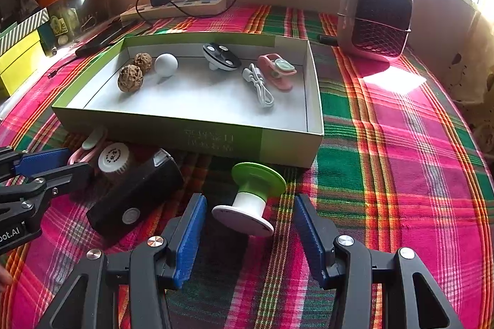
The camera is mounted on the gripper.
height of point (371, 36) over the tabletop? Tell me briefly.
Relative to the tabletop, the height of point (371, 36) is 1.7 inches.
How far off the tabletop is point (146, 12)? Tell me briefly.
Relative to the tabletop, the height of point (146, 12) is 0.7 inches.
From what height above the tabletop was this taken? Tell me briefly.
The camera is 5.0 inches above the tabletop.
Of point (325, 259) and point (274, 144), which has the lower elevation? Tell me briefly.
The one that's lower is point (274, 144).
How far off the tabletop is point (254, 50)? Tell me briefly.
Measured up from the tabletop, point (254, 50) is at 0.7 inches.
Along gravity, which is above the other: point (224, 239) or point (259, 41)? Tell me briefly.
Of point (224, 239) and point (259, 41), point (259, 41) is higher.
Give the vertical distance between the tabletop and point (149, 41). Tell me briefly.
Point (149, 41) is 1.1 inches above the tabletop.
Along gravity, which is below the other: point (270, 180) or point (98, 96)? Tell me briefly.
The one that's lower is point (98, 96).
